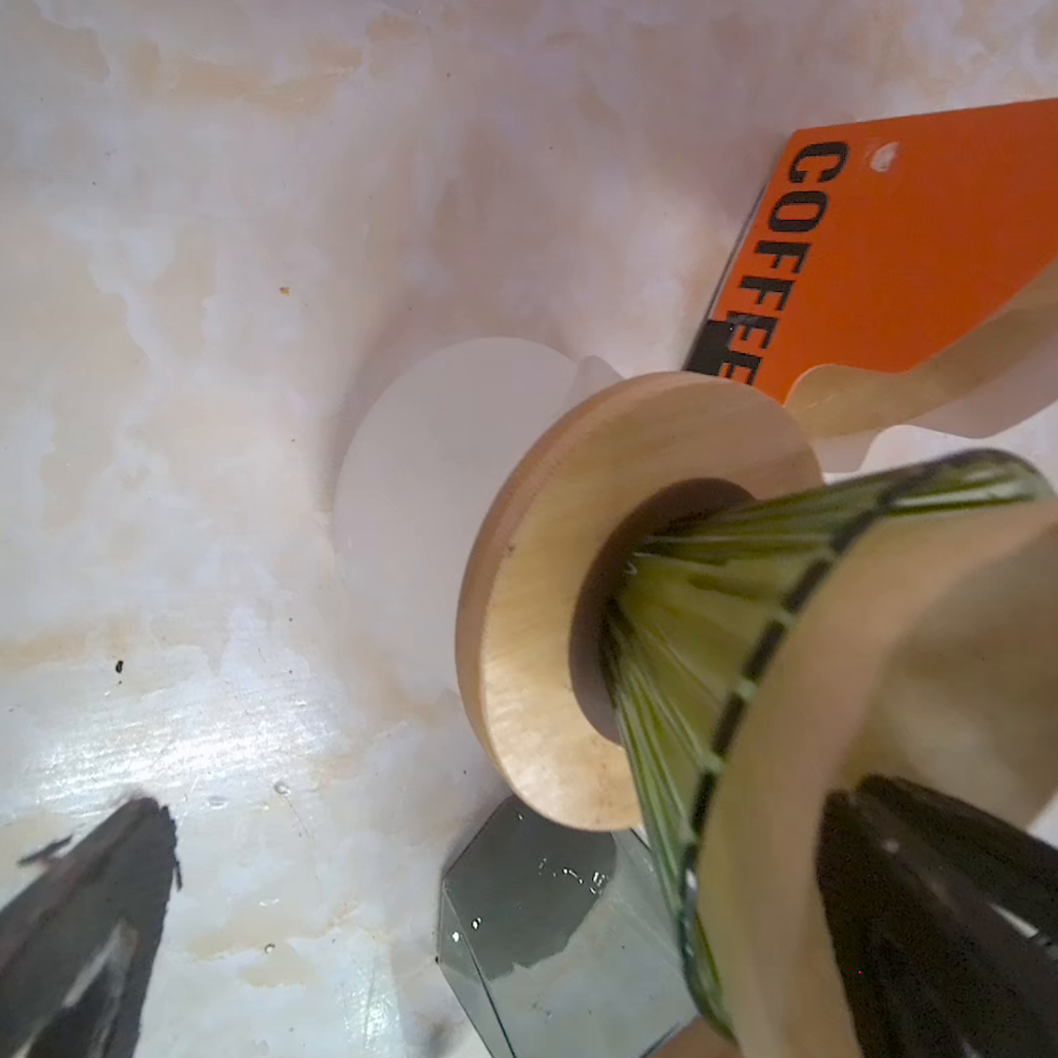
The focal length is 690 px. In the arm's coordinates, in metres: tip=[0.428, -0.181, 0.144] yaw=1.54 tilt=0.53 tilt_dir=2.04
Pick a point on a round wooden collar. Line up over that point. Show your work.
Round wooden collar: at (674, 446)
Going straight down, the gripper lands at: (286, 543)
Error right in the image: about 0.061 m
Error up in the image: about 0.041 m
Image right, in the arm's axes = (cos(yaw), sin(yaw)) = (cos(1.54), sin(1.54)) = (0.031, 1.000)
Image up, in the arm's axes = (-sin(yaw), cos(yaw)) = (-1.000, 0.031)
Move = error right * image right + error up * image up = 0.061 * (0.031, 1.000) + 0.041 * (-1.000, 0.031) = (-0.039, 0.062) m
Goal = tip + move = (0.428, -0.181) + (-0.039, 0.062) = (0.389, -0.119) m
Length of the move = sqrt((-0.039)^2 + 0.062^2) = 0.073 m
Lined up before the move (within 0.02 m)? 0.073 >= 0.02, so no
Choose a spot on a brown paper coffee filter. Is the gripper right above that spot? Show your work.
Brown paper coffee filter: at (940, 595)
Going straight down, the gripper lands at: (286, 543)
Error right in the image: about 0.042 m
Error up in the image: about 0.038 m, after correcting for the viewing angle (in raw pixels, the point is below the landing spot)
Image right, in the arm's axes = (cos(yaw), sin(yaw)) = (cos(1.54), sin(1.54)) = (0.031, 1.000)
Image up, in the arm's axes = (-sin(yaw), cos(yaw)) = (-1.000, 0.031)
Move = error right * image right + error up * image up = 0.042 * (0.031, 1.000) + 0.038 * (-1.000, 0.031) = (-0.037, 0.043) m
Goal = tip + move = (0.428, -0.181) + (-0.037, 0.043) = (0.391, -0.138) m
Length of the move = sqrt((-0.037)^2 + 0.043^2) = 0.057 m
Lined up (within 0.02 m)? 0.057 >= 0.02, so no
